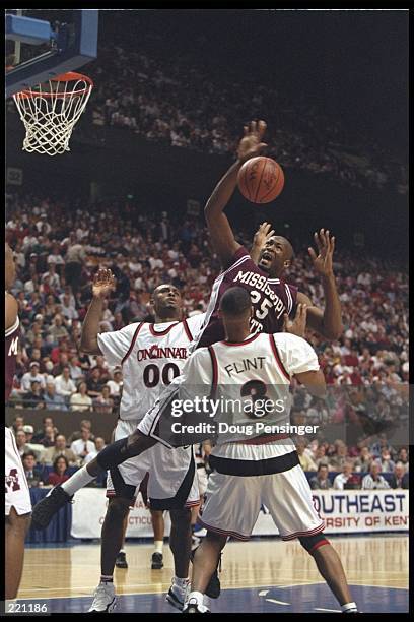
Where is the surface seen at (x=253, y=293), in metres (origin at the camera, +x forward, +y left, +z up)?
(6.58, -0.33, 0.13)

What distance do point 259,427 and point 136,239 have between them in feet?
56.5

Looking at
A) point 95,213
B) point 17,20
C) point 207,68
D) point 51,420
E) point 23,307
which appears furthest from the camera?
point 207,68

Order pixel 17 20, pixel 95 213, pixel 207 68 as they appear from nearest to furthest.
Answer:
pixel 17 20 < pixel 95 213 < pixel 207 68

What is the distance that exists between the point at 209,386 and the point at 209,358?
6.9 inches

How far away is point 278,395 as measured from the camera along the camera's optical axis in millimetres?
5664

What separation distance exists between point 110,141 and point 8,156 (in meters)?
2.52

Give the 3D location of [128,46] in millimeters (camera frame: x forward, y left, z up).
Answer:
(26234, 2227, 7485)

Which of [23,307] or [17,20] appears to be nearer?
[17,20]

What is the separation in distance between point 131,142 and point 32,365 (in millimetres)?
9257

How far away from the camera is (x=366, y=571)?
377 inches

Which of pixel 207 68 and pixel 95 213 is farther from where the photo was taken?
pixel 207 68

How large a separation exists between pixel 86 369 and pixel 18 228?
452 cm

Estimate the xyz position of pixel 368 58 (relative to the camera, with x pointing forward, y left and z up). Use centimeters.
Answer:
(2773, -484, 755)

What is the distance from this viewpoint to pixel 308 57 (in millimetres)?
28156

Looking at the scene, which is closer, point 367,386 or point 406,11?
point 367,386

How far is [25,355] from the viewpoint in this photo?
627 inches

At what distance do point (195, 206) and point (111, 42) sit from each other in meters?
5.11

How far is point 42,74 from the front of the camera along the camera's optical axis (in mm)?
6613

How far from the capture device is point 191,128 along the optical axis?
25094mm

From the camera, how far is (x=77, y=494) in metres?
13.4

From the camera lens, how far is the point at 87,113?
888 inches

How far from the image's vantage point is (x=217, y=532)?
561 centimetres
